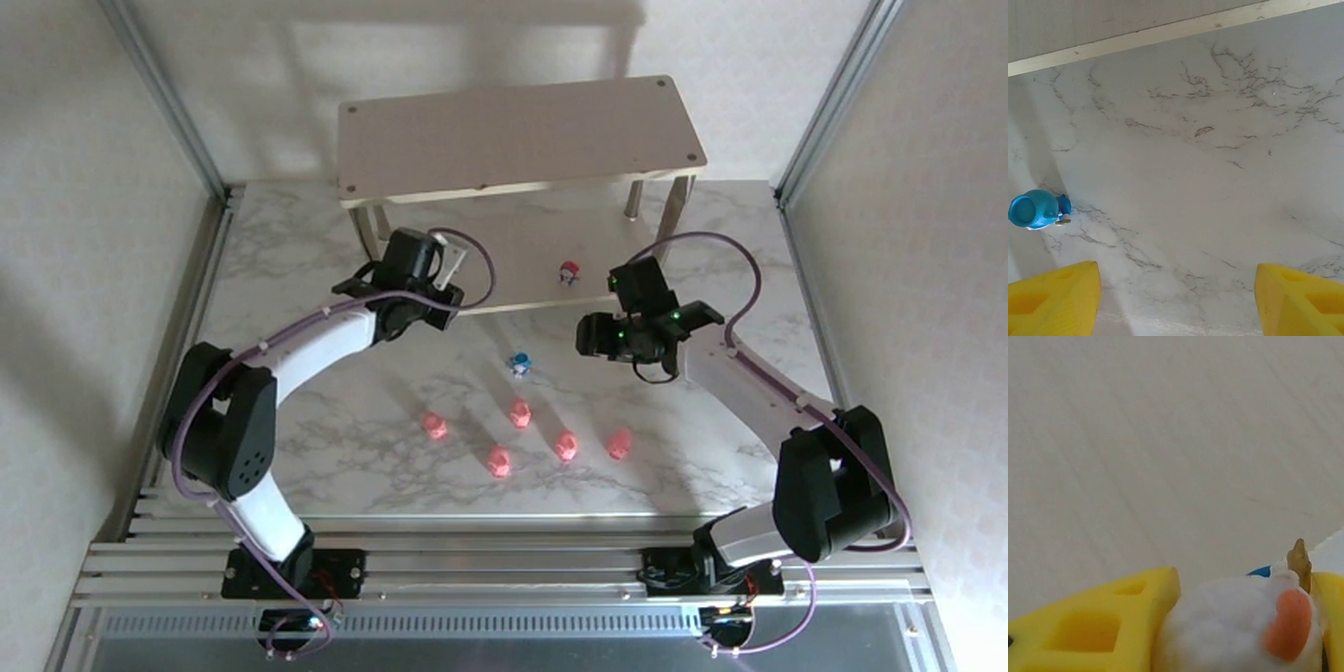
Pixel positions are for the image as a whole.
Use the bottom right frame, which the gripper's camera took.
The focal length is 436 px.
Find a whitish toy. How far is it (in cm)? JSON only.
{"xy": [1220, 668], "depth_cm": 6.3}
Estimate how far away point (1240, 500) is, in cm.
14.5
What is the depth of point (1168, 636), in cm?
6.7
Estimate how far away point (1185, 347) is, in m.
0.16
